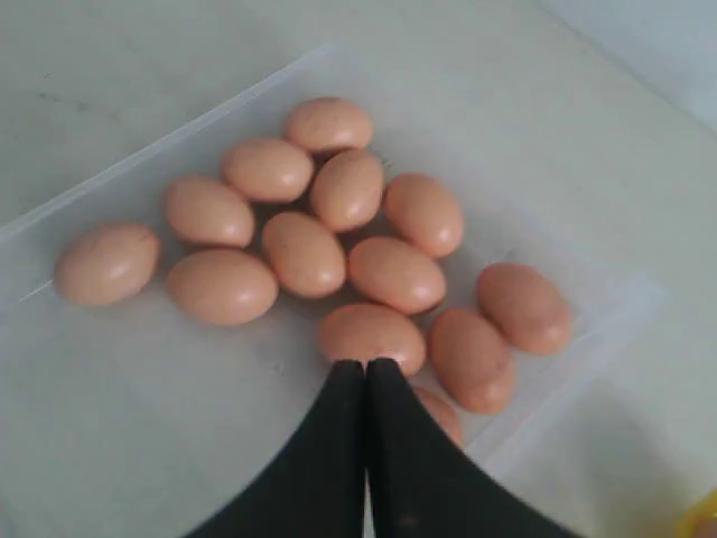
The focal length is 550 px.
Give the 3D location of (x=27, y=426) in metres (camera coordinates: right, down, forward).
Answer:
(-0.173, 0.095, 0.294)

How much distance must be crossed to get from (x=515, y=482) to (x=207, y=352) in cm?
19.0

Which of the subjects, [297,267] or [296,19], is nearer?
[297,267]

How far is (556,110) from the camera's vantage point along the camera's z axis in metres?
0.438

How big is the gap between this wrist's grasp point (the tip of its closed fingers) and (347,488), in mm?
48

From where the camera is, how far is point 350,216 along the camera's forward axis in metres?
0.320

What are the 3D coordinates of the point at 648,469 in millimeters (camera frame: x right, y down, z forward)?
(170, 130, 326)

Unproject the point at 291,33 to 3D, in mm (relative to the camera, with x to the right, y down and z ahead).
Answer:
(-50, -166, 433)

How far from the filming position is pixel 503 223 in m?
0.378

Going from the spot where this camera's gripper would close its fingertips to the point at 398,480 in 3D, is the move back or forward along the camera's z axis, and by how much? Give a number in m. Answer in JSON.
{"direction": "back", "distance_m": 0.047}

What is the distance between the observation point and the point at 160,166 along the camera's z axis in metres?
0.333

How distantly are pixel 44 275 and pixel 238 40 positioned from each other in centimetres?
21.9

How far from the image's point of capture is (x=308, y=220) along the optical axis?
1.038 ft

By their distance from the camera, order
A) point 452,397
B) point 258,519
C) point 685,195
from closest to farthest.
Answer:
point 258,519, point 452,397, point 685,195

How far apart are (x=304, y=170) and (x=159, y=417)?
0.523ft

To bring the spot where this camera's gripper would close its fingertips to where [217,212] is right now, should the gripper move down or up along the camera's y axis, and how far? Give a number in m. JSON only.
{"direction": "up", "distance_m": 0.053}

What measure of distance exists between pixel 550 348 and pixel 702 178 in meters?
0.232

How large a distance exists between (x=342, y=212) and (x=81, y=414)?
17.9 cm

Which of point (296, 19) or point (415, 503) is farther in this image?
point (296, 19)

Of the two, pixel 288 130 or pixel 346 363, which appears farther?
pixel 288 130

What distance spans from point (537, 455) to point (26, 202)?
0.344 meters

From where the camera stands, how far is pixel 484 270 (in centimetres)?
32.6

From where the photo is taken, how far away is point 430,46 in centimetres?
44.8

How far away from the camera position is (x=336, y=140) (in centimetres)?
34.2

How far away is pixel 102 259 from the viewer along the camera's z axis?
289 millimetres

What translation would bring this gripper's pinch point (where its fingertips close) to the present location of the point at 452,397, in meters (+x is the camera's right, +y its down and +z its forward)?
(0.049, 0.045, 0.170)

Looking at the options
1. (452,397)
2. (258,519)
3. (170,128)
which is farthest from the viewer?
(170,128)
